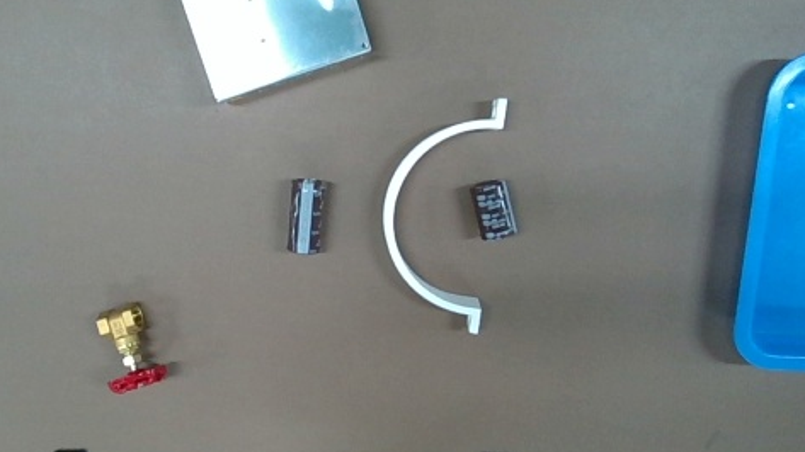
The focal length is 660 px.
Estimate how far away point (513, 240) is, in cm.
57.7
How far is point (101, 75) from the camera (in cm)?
56.5
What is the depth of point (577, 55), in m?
0.548
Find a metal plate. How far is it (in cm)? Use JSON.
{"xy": [273, 12], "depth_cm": 51.5}
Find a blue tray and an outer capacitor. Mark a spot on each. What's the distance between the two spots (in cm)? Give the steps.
Blue tray: at (802, 282), depth ≈ 57.3 cm
Outer capacitor: at (307, 191), depth ≈ 54.8 cm
Difference across the image ≈ 44.0 cm
Depth difference = 57.3 − 54.8 = 2.5 cm
Total distance = √(difference across the image² + depth difference²) = √(44.0² + 2.5²) = 44.1 cm
